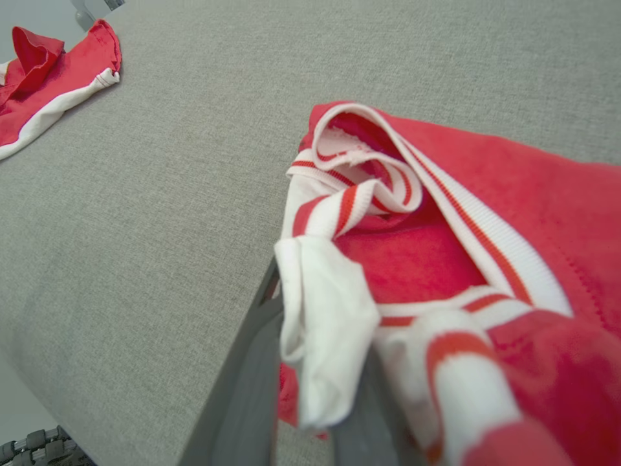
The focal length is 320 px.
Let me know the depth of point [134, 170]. 24.6 cm
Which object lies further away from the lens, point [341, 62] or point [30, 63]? Point [30, 63]
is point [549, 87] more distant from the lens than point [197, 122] Nope
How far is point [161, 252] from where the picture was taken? 20.6 cm
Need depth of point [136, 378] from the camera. 18.1 cm
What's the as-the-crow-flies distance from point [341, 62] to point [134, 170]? 18.5 cm
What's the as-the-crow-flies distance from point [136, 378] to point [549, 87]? 30.7 cm
